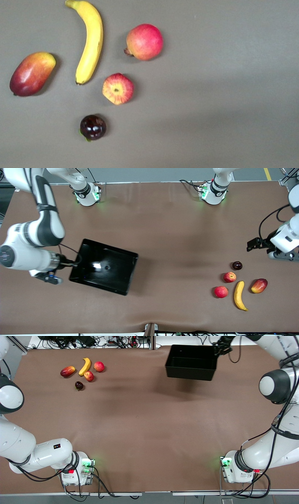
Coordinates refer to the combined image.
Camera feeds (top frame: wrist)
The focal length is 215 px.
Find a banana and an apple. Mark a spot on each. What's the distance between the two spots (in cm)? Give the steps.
Banana: pixel (89, 40), depth: about 46.8 cm
Apple: pixel (117, 88), depth: about 45.7 cm
Offset across the image: about 12.4 cm
Depth offset = 46.8 - 45.7 = 1.1 cm
Straight-line distance = sqrt(offset across the image^2 + depth offset^2) = sqrt(12.4^2 + 1.1^2) = 12.4 cm
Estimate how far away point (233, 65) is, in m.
0.51
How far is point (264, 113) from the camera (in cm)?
52.9
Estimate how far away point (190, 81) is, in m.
0.52
